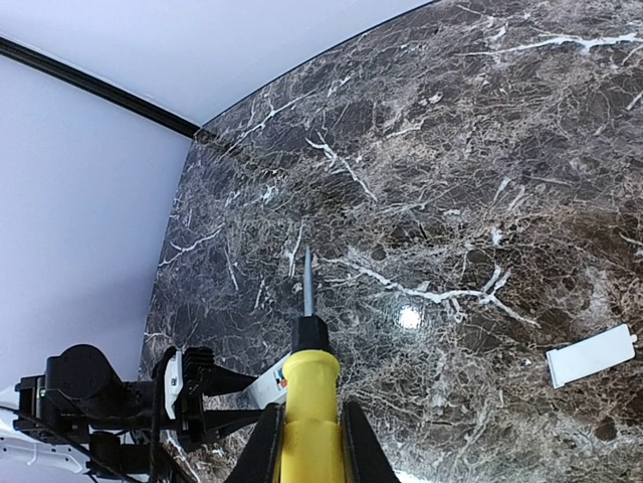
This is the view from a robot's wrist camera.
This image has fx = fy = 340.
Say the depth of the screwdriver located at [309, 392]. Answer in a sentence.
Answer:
From the lens, the screwdriver located at [309, 392] is about 93 mm away.
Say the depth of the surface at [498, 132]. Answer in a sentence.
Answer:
From the lens, the surface at [498, 132] is about 263 mm away.
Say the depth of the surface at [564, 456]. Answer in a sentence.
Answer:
From the lens, the surface at [564, 456] is about 158 mm away.
